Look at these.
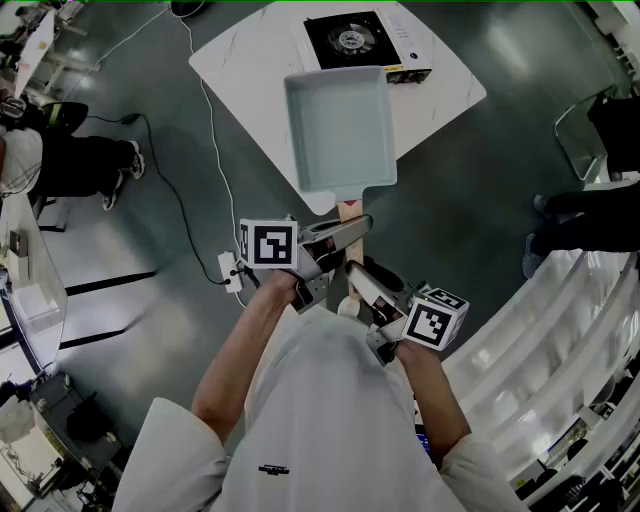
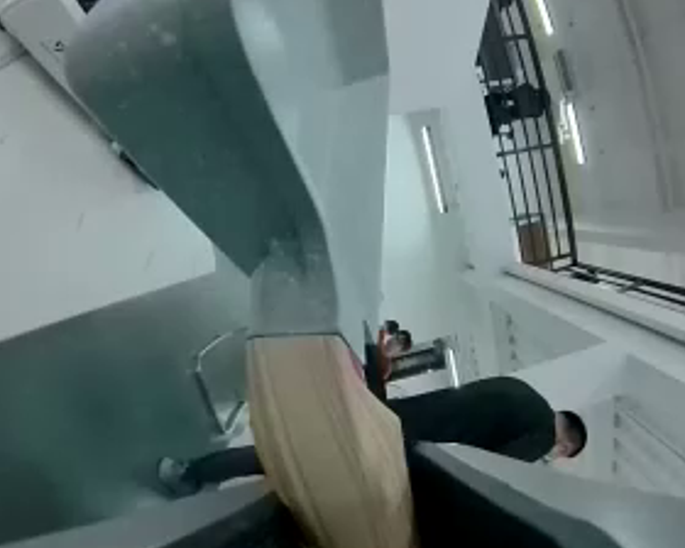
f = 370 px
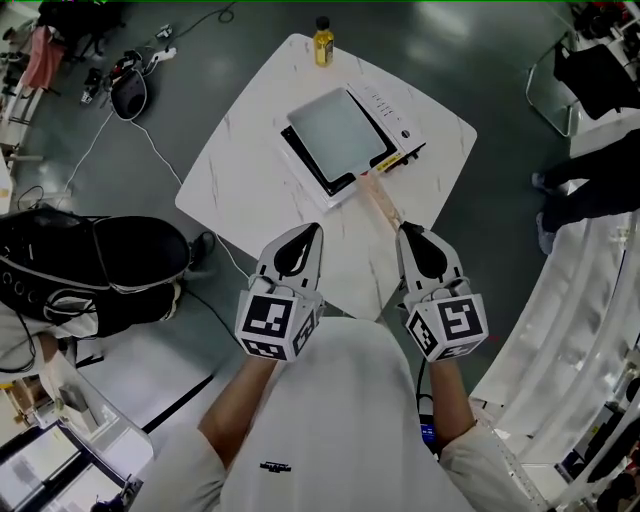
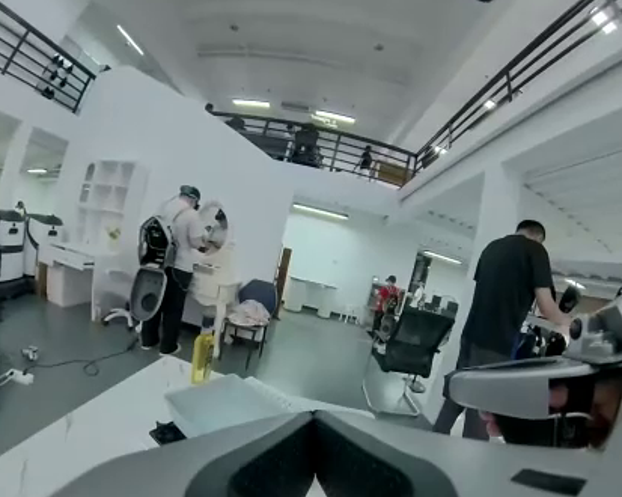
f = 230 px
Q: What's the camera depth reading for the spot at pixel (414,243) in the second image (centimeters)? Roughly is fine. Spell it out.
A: five hundred thirty centimetres
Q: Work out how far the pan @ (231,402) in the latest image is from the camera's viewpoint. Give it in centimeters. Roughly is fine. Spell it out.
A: thirty-four centimetres
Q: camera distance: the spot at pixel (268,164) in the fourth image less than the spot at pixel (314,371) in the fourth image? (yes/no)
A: no
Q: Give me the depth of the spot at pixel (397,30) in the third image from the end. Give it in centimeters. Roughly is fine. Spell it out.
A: two hundred forty centimetres
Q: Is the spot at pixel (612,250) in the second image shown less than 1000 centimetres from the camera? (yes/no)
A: yes
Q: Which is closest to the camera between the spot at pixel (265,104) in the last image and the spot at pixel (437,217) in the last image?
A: the spot at pixel (437,217) in the last image
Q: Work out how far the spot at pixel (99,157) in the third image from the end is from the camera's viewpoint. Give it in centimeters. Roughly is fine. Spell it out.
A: forty centimetres
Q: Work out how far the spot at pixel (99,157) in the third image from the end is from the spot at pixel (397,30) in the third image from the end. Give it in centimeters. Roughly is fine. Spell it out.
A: two hundred sixty-nine centimetres
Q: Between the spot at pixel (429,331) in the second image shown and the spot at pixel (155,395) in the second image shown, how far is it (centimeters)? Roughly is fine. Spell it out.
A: four hundred sixty-nine centimetres
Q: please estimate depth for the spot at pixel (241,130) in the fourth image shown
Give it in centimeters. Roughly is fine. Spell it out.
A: four hundred fifty-eight centimetres
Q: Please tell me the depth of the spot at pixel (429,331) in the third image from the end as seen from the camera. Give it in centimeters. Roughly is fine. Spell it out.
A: five hundred sixty-four centimetres
